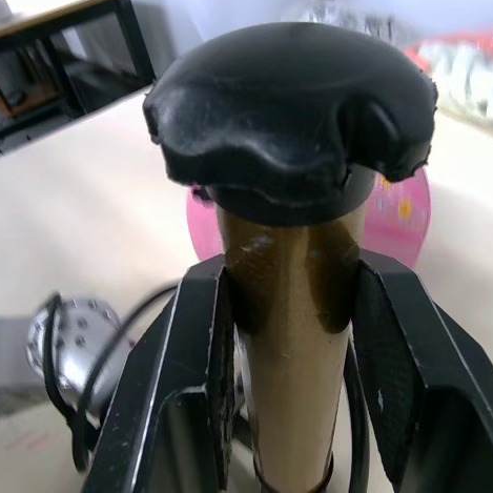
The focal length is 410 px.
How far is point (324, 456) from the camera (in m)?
0.125
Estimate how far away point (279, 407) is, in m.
0.102
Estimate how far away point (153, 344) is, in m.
0.065
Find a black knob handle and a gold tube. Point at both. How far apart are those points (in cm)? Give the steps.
Black knob handle: pixel (275, 115), depth: about 5.9 cm
Gold tube: pixel (292, 272), depth: about 7.5 cm
Gap across the image: about 2.4 cm
Depth gap = 7.5 - 5.9 = 1.6 cm
Straight-line distance = sqrt(gap across the image^2 + depth gap^2) = sqrt(2.4^2 + 1.6^2) = 2.9 cm
